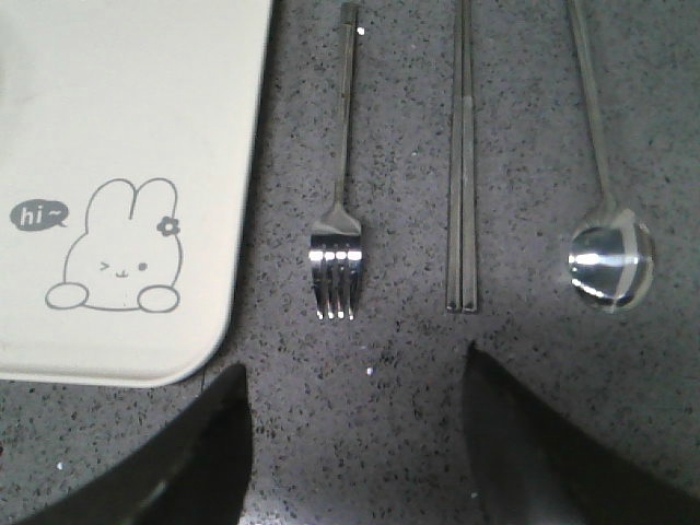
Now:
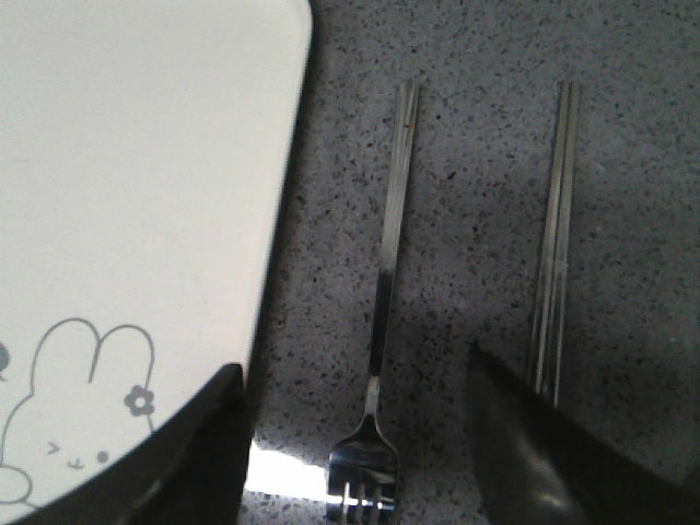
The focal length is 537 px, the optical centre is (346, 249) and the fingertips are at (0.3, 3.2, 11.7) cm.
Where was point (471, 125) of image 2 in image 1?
[396, 24]
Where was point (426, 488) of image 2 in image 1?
[385, 258]
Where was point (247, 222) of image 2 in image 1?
[239, 104]
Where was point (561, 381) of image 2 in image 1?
[477, 176]
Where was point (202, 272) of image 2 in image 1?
[209, 139]
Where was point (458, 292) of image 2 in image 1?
[397, 130]
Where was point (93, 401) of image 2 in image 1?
[133, 231]
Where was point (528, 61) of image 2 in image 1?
out of view
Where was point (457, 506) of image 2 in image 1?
[410, 267]
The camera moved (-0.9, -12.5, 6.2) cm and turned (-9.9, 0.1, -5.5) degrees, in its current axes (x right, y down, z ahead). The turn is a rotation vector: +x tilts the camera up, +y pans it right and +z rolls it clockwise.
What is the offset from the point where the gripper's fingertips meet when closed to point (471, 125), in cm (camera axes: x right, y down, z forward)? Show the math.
Same point in image 1: (396, 24)
Lens distortion: small
Without the rotation = (396, 24) rotated by (9.9, -0.1, 5.5) degrees = (428, -88)
Shift in y = -88 − 125 = -213 px
Pixels from centre = -88 − 249 = -337 px
Depth = (focal length × move down − pixels from centre × move ahead) ÷ shift = (537 × (-12.5) − (-337) × 6.2) ÷ (-213) = (-6712.5 − (-2089.4)) ÷ (-213) = -4623.1 ÷ (-213) = 21.7 cm
Right of the camera = (x − centre x) × depth ÷ focal length = (471 − 346) × 21.7 ÷ 537 = 5.1 cm
Down from the camera = (y − centre y) × depth ÷ focal length = (125 − 249) × 21.7 ÷ 537 = -5.0 cm
Offset = (right, down, depth) − fingertips = (5.1, -5.0, 21.7) − (0.3, 3.2, 11.7) = (4.8, -8.2, 10.0) cm
Between the fingers? no
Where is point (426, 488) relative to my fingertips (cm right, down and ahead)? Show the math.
Same point in image 1: (385, 258)
Lens distortion: small
Without the rotation = (385, 258) rotated by (9.9, -0.1, 5.5) degrees = (388, 168)
Shift in y = 168 − 488 = -320 px
Pixels from centre = 168 − 249 = -81 px
Depth = (focal length × move down − pixels from centre × move ahead) ÷ shift = (537 × (-12.5) − (-81) × 6.2) ÷ (-320) = (-6712.5 − (-502.2)) ÷ (-320) = -6210.3 ÷ (-320) = 19.4 cm
Right of the camera ≈ 2.8 cm
Down from the camera ≈ 8.5 cm
Offset = (right, down, depth) − fingertips = (2.8, 8.5, 19.4) − (0.3, 3.2, 11.7) = (2.5, 5.3, 7.7) cm
Between the fingers? no
